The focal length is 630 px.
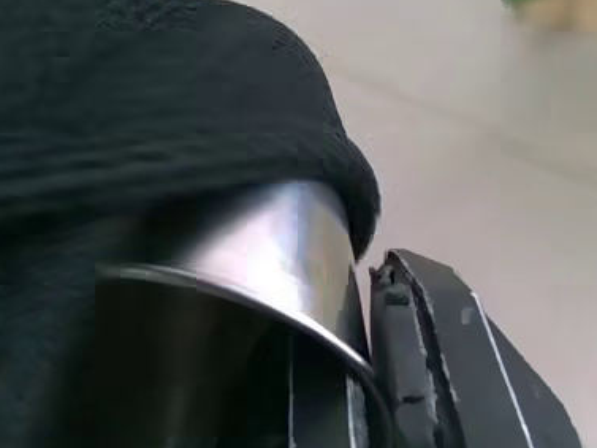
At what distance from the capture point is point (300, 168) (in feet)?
0.255

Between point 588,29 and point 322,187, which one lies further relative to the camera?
point 588,29

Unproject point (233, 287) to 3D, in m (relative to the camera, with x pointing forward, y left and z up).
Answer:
(0.060, 0.006, -0.006)

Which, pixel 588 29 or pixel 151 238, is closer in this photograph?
pixel 151 238

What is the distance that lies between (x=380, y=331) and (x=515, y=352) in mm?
15

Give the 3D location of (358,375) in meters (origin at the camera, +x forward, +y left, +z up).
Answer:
(0.066, -0.006, -0.016)

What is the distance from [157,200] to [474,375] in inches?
1.44

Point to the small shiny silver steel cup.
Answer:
(219,383)

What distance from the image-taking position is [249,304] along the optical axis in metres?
0.062

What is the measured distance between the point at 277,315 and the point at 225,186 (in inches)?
0.61

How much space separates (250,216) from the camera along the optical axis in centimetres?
6.7

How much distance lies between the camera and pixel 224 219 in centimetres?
6.5

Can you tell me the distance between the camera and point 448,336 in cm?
6.8

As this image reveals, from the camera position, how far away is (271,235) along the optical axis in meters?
0.067

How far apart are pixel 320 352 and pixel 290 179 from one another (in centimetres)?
2.1

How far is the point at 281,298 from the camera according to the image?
0.207ft

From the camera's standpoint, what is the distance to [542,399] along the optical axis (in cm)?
6.4
